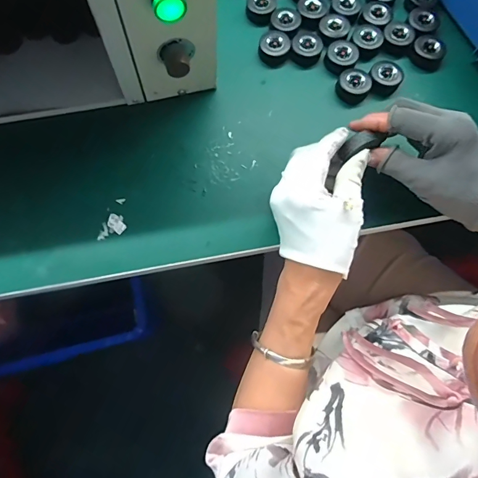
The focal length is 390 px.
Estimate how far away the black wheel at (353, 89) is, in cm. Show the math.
Edges: (353, 68), (353, 105)
Real size ~ 4.5 cm
Size in pixels = 105 - 68 = 37 px
Depth = focal length * real size / size in pixels = 390 * 4.5 / 37 = 47.4 cm
